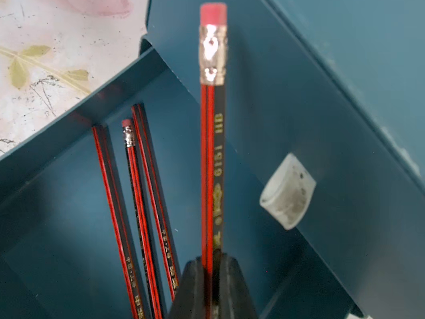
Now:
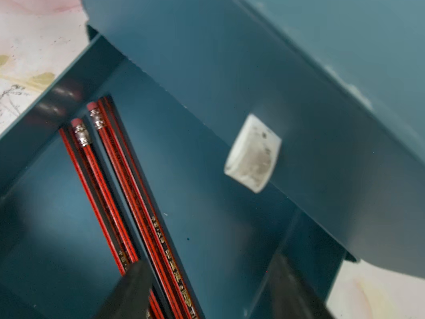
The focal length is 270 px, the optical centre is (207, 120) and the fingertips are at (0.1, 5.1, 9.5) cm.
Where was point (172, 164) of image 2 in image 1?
[190, 182]
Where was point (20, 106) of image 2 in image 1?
[52, 96]
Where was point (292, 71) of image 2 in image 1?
[346, 125]
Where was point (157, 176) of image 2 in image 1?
[174, 190]
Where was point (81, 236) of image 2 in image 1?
[94, 234]
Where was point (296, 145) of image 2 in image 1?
[327, 189]
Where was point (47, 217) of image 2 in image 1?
[64, 209]
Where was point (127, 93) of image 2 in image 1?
[159, 104]
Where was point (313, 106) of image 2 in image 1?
[358, 160]
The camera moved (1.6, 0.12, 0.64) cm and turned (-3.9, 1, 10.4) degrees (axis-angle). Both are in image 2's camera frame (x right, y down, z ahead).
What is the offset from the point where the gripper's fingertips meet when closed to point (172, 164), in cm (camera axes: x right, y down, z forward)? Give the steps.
Match in image 1: (190, 182)
Lens distortion: small
Without the rotation = (190, 182) rotated by (3.9, -1, -10.4) degrees = (195, 165)
Shift in x = 195 - 172 = 23 px
Pixels from centre = 195 - 207 = -12 px
Depth = (focal length * move right - pixels from centre * move ahead) / shift = (270 * 1.6 - (-12) * 0.64) / 23 = (432 - (-7.68)) / 23 = 439.68 / 23 = 19.1 cm
Right of the camera ≈ -2.5 cm
Down from the camera ≈ 2.9 cm
Offset = (right, down, depth) - fingertips = (-2.5, 2.9, 19.1) - (0.1, 5.1, 9.5) = (-2.6, -2.2, 9.6) cm
Is that point where the fingertips would close? no
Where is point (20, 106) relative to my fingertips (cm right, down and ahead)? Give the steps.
Match in image 1: (52, 96)
Lens distortion: small
Without the rotation = (52, 96) rotated by (3.9, -1, -10.4) degrees = (41, 106)
Shift in x = 41 - 20 = 21 px
Pixels from centre = 41 - 207 = -166 px
Depth = (focal length * move right - pixels from centre * move ahead) / shift = (270 * 1.6 - (-166) * 0.64) / 21 = (432 - (-106.24)) / 21 = 538.24 / 21 = 25.6 cm
Right of the camera = (x - centre x) * depth / focal length = (20 - 207) * 25.6 / 270 = -17.7 cm
Down from the camera = (y - centre y) * depth / focal length = (106 - 120) * 25.6 / 270 = -1.3 cm
Offset = (right, down, depth) - fingertips = (-17.7, -1.3, 25.6) - (0.1, 5.1, 9.5) = (-17.8, -6.4, 16.1) cm
Is that point where the fingertips would close? no
